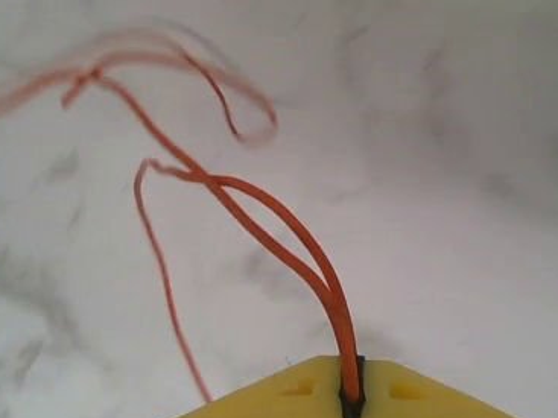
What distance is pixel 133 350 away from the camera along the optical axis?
0.237m

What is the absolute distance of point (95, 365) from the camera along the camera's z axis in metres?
0.239

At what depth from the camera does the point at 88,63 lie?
0.246 m

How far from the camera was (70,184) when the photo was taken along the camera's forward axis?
244mm

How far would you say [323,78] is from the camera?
0.770 ft

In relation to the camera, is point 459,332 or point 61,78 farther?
point 61,78

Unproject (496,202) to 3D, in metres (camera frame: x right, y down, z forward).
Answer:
(0.084, -0.002, 0.225)

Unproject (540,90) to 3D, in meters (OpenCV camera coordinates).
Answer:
(0.103, -0.047, 0.225)

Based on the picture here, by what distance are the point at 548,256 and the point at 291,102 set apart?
11.6cm

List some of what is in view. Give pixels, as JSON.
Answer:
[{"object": "red cables", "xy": [218, 186]}]

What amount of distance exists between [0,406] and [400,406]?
210 millimetres

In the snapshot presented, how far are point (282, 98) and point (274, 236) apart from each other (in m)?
0.054

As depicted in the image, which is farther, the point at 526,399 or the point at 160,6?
the point at 160,6

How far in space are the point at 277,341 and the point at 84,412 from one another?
0.076 meters

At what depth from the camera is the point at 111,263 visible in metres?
0.240

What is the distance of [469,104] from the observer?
0.228 metres

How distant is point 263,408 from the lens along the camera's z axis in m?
0.077

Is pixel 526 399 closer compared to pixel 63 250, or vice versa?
pixel 526 399
